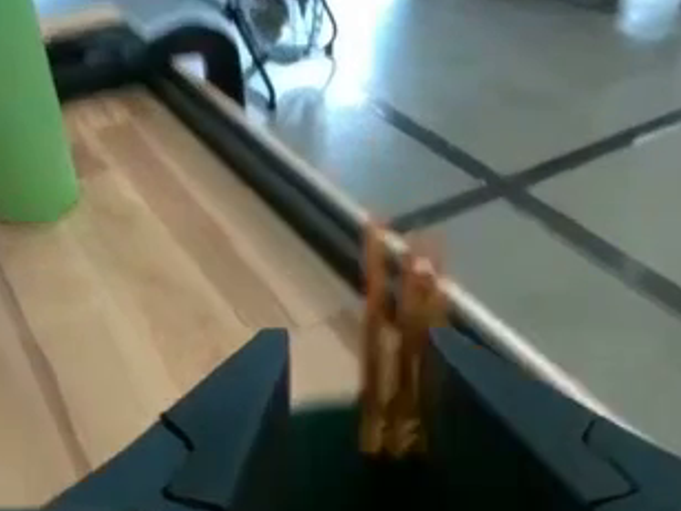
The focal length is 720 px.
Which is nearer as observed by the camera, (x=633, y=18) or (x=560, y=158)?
(x=560, y=158)

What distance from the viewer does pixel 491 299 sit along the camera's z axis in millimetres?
1614

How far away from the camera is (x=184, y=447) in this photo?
6.9 centimetres

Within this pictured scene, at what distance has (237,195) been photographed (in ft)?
1.299

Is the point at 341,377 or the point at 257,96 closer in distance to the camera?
the point at 341,377

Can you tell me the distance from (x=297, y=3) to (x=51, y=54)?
2.010 m

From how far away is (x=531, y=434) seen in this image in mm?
72

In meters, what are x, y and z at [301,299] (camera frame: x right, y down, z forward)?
(-0.018, 0.020, 0.330)

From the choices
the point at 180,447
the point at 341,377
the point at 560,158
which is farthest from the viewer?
the point at 560,158

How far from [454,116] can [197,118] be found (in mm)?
1912

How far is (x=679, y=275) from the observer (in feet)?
5.519

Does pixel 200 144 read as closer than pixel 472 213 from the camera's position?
Yes

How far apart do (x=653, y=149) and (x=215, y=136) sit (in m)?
1.958

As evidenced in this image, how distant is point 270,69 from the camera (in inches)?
100.05

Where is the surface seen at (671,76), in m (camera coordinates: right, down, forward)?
(1.125, -0.612, 2.491)

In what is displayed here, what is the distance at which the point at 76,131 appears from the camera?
1.491 feet

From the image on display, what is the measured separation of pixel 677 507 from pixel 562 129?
2.279 m

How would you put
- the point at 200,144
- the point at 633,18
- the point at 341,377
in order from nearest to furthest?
the point at 341,377, the point at 200,144, the point at 633,18

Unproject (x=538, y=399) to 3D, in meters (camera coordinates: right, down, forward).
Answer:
(0.022, 0.016, 0.082)

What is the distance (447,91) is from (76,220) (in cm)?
216.4

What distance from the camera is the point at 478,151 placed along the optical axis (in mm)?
2104

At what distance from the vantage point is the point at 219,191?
1.313 feet

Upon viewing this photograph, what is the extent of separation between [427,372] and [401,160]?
1.999 m
